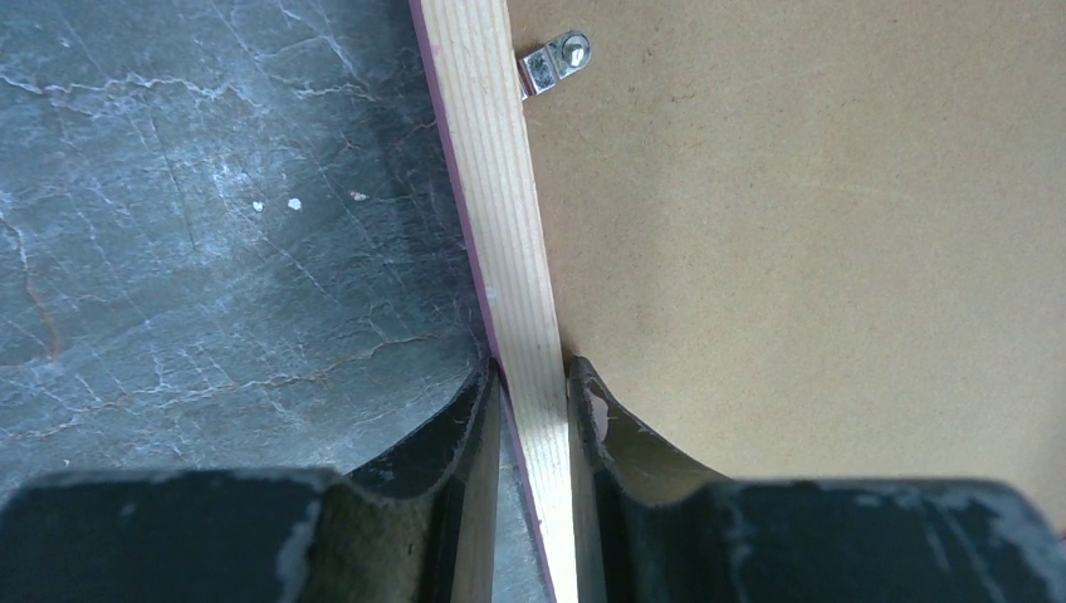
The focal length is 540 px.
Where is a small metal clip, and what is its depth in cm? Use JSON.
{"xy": [561, 57], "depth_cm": 11.6}
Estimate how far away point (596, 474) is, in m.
0.077
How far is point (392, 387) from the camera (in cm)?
14.7
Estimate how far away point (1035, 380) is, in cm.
22.7
